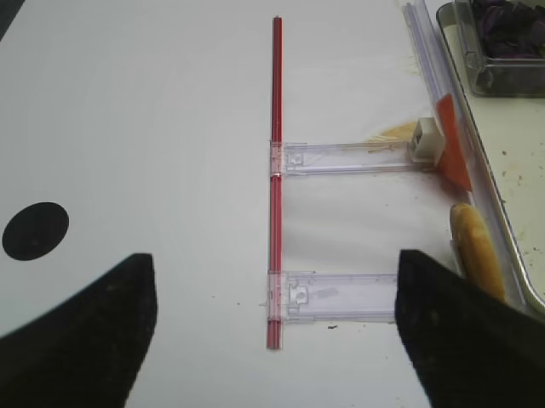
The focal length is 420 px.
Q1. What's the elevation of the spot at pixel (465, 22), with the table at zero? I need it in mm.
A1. Its height is 22 mm.

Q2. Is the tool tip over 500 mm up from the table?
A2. No.

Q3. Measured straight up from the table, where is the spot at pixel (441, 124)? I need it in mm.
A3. Its height is 46 mm.

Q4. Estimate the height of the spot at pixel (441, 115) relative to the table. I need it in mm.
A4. Its height is 47 mm.

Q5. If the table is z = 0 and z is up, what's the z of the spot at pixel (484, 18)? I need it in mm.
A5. Its height is 33 mm.

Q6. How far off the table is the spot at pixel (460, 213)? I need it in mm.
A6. It's 81 mm up.

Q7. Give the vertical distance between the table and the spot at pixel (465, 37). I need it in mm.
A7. It's 20 mm up.

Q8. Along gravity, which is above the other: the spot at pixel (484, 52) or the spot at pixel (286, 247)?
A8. It's the spot at pixel (484, 52).

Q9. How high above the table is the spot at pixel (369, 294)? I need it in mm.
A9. Its height is 0 mm.

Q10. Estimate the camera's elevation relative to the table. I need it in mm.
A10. The camera is at 330 mm.

